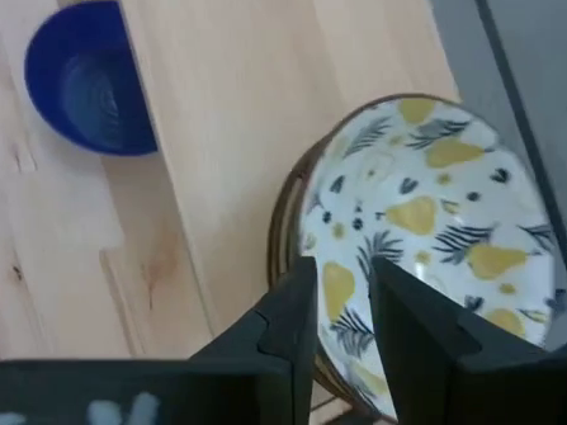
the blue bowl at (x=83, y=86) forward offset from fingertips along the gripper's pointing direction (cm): 22.9
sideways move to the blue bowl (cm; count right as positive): -18.0
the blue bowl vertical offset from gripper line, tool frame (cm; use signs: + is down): -2.5
